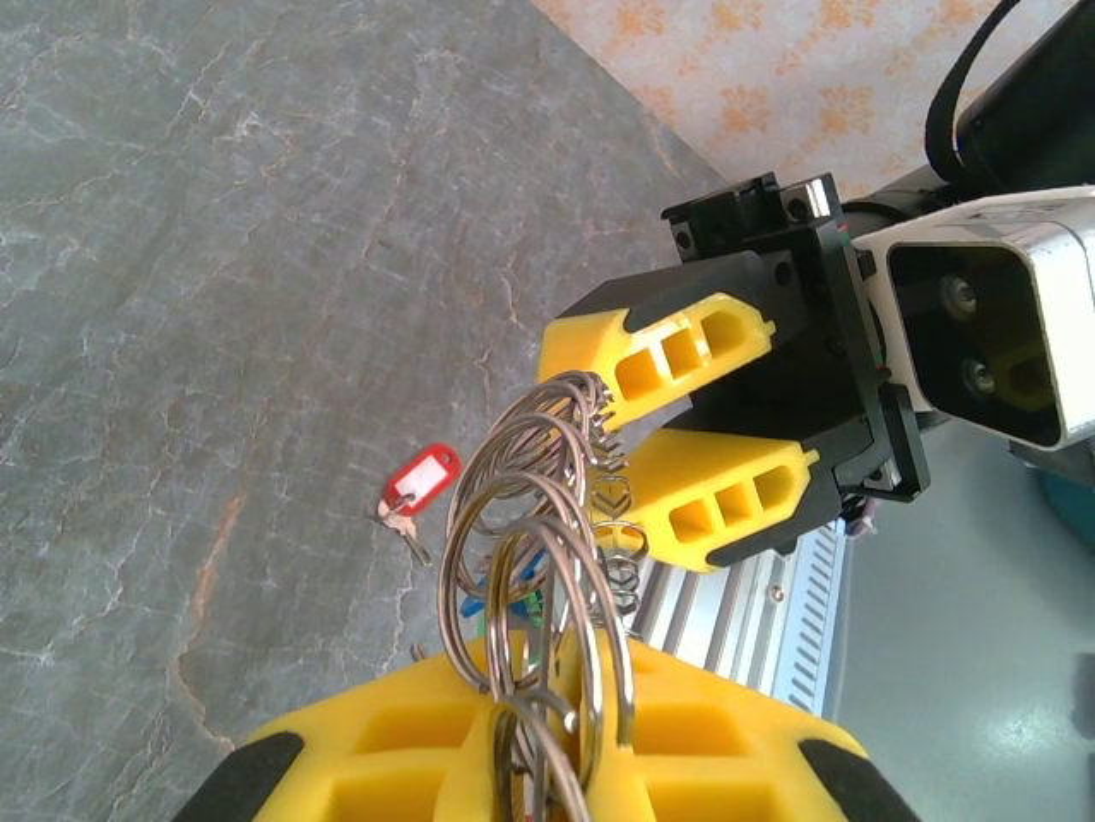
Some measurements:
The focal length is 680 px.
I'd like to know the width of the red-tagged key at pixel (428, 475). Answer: About 0.022 m.
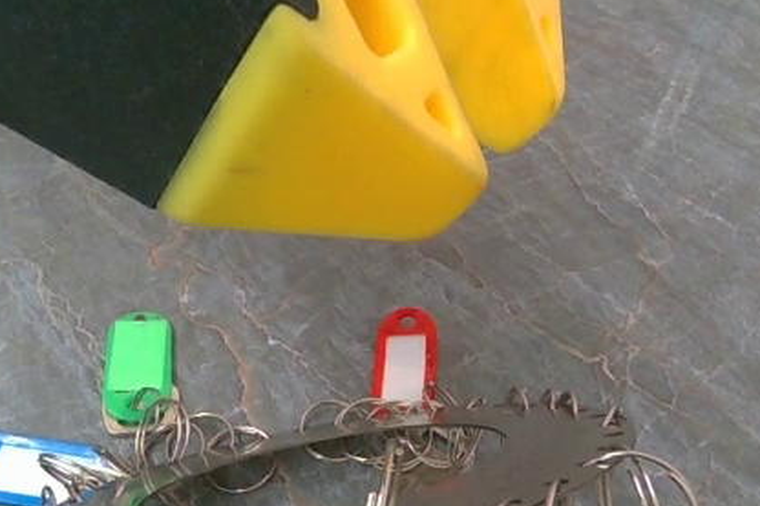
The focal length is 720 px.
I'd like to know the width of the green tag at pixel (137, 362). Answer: About 0.022 m.
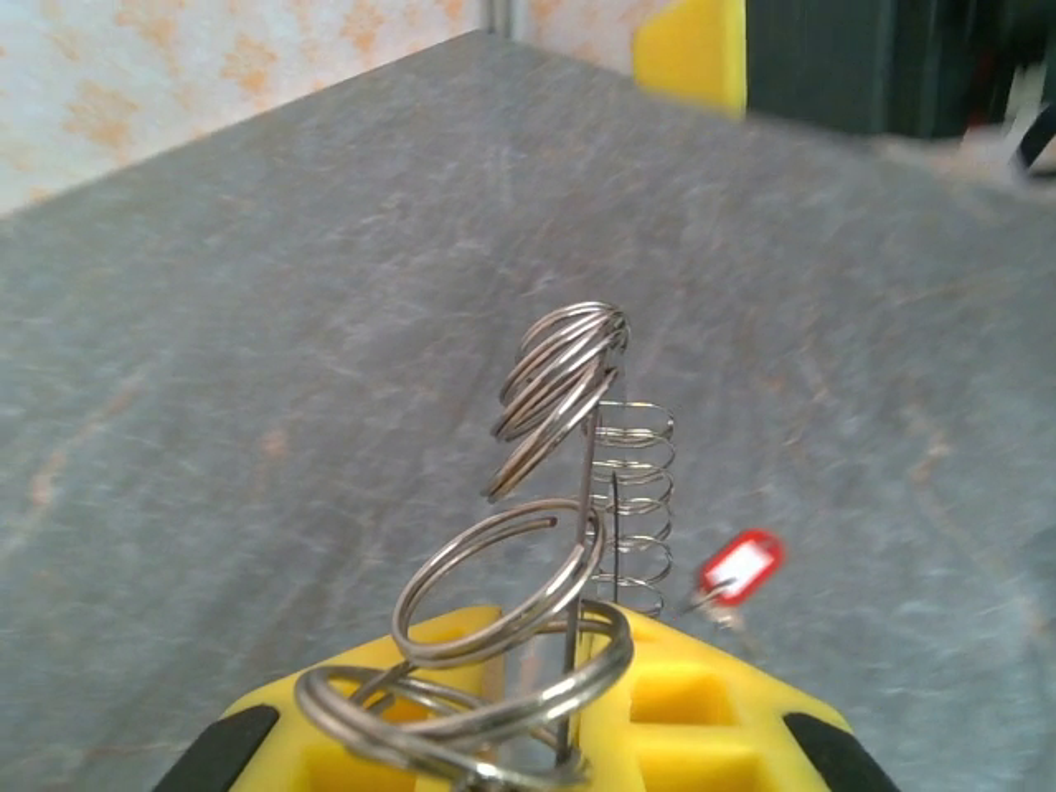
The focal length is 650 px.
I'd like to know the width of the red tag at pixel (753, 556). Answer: About 0.023 m.
